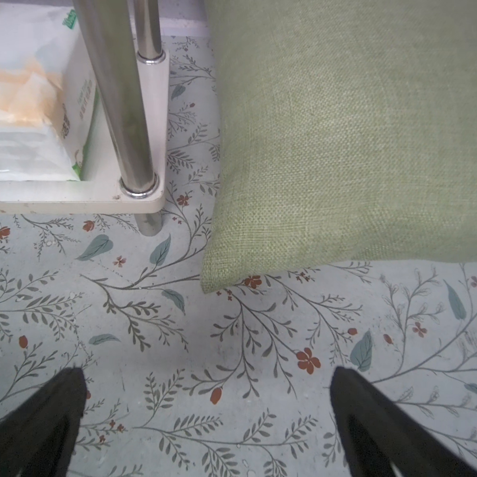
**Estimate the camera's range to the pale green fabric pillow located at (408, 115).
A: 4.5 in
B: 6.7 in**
B

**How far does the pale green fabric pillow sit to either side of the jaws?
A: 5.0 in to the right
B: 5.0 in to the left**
A

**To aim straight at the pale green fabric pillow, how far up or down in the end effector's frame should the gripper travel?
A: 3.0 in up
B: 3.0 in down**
A

